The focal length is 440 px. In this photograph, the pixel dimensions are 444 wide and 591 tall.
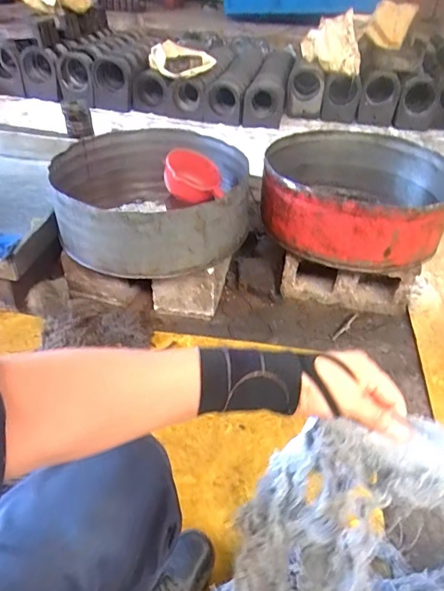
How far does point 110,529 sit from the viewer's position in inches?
15.78

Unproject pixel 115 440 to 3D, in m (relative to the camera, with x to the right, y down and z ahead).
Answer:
(-0.077, 0.105, 0.323)

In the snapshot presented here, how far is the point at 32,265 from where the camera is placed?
129.8cm

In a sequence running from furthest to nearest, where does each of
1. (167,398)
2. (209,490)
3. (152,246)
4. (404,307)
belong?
(404,307), (152,246), (209,490), (167,398)

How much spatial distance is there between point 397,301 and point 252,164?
3.351ft

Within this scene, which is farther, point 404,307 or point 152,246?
point 404,307

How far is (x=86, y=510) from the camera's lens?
399 mm

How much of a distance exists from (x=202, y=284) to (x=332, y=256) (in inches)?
13.79

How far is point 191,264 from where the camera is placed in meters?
1.166

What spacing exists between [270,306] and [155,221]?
470mm

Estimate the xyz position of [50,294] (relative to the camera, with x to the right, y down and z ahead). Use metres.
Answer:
(-0.510, -0.004, 1.328)

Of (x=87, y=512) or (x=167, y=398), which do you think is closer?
(x=167, y=398)

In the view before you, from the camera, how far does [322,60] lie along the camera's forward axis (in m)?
2.488

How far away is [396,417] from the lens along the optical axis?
373 millimetres

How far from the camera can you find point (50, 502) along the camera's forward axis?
15.77 inches

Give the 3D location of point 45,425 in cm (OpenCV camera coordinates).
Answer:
(-11.3, 8.3, 28.6)

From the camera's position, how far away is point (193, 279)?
46.63 inches

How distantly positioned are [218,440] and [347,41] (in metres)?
2.359

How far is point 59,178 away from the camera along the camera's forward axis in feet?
4.544

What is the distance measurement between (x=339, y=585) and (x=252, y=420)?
0.617m

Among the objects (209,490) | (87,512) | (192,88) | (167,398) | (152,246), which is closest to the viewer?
(167,398)

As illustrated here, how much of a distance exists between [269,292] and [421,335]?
1.452ft

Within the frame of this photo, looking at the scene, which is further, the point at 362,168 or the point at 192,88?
the point at 192,88
